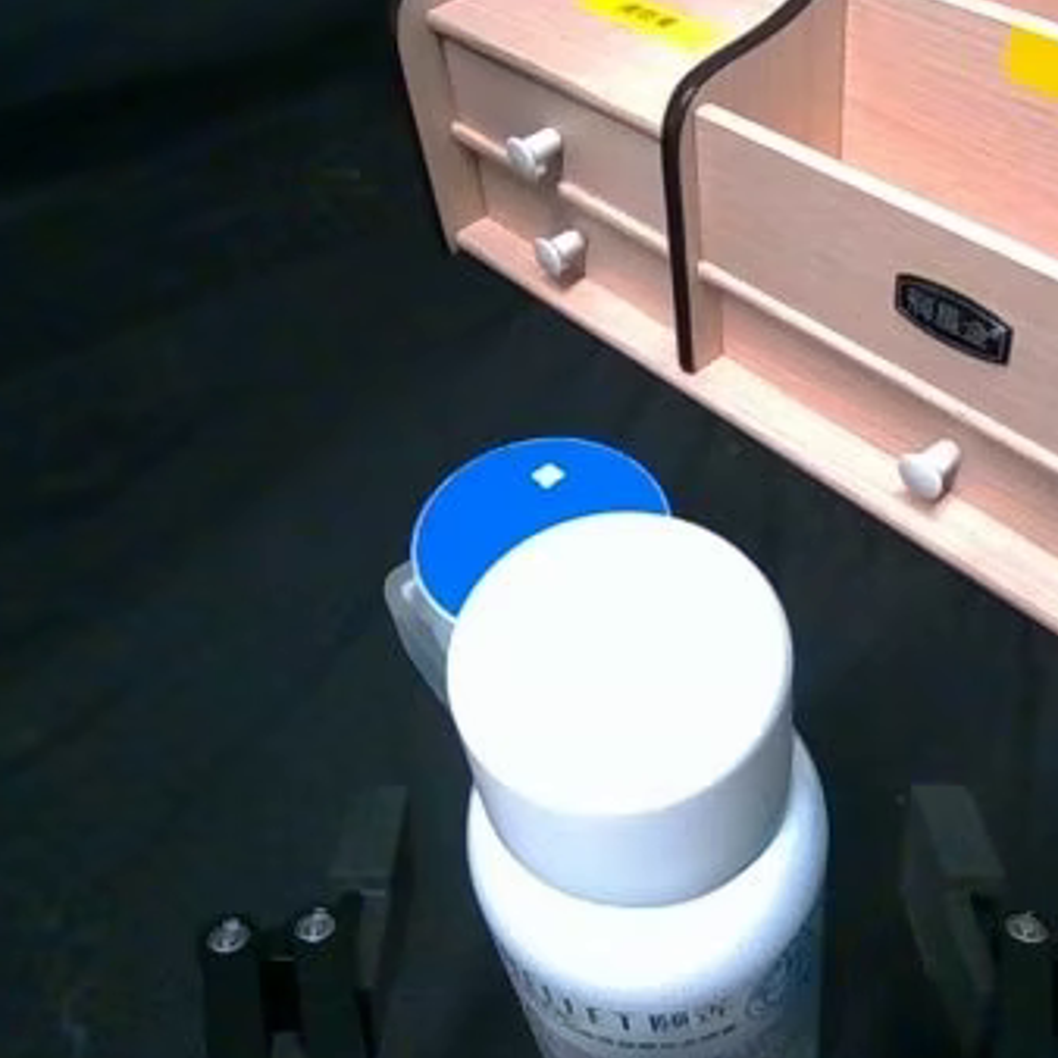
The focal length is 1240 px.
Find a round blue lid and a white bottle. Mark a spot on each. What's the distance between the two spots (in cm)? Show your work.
Round blue lid: at (524, 489), depth ≈ 26.3 cm
White bottle: at (649, 809), depth ≈ 11.8 cm
Offset in the image plane ≈ 3.2 cm
Depth offset = 26.3 - 11.8 = 14.5 cm
Distance = √(offset in the image plane² + depth offset²) = √(3.2² + 14.5²) = 14.8 cm
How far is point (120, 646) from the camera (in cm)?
31.4
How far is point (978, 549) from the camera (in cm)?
29.9
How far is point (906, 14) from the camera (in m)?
0.30
